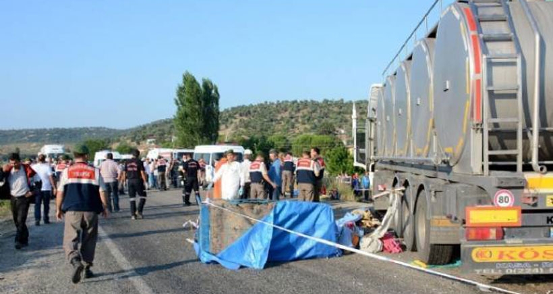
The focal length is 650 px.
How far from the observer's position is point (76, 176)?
8.85 metres

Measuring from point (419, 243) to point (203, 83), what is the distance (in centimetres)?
5698

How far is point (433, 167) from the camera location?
30.4 feet

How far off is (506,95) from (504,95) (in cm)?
1

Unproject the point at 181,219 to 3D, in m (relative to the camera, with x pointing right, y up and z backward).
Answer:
(-2.41, -1.82, -16.39)

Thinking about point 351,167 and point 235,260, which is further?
point 351,167

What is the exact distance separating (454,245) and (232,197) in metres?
5.67

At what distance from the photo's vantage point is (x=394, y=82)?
41.2 ft

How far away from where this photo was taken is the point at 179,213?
1803cm

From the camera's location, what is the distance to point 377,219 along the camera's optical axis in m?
13.7

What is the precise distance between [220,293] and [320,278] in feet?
4.95

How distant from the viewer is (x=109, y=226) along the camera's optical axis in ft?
49.1

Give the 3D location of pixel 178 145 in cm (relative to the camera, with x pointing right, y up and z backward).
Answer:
(-994, 14, -6569)

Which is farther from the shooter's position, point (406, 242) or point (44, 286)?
point (406, 242)

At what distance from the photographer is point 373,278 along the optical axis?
27.5 ft

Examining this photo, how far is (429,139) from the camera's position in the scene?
9375 millimetres

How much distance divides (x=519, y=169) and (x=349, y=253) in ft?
12.7

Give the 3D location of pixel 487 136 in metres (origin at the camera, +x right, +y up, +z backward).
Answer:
(2.34, 0.11, -7.17)

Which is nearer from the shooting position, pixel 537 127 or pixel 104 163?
pixel 537 127

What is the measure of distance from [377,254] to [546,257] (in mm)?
3621

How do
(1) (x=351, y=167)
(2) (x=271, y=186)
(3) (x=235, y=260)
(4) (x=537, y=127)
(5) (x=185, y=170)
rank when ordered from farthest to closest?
(1) (x=351, y=167) > (5) (x=185, y=170) > (2) (x=271, y=186) > (3) (x=235, y=260) > (4) (x=537, y=127)

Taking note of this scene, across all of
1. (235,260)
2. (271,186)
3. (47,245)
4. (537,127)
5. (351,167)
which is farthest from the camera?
(351,167)

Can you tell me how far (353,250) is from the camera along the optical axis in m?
9.24
